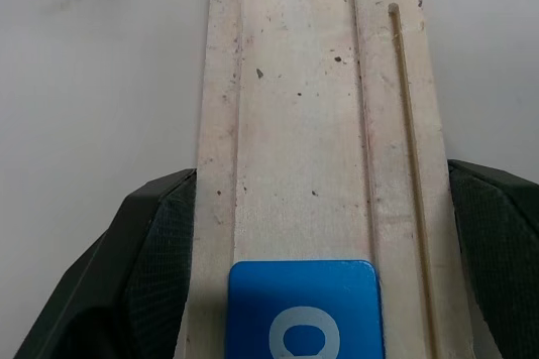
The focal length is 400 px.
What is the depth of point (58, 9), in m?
0.127
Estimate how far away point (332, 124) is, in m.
0.105
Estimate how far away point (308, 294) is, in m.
0.086
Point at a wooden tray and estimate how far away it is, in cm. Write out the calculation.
Pixel: (323, 160)
Opposite edges: (199, 161), (444, 161)
Size in pixels = 444 - 199 = 245 px
Physical size ≈ 6.1 cm
Distance from the camera = focal length · physical size / size in pixels = 400 · 6.1 / 245 = 10.0 cm
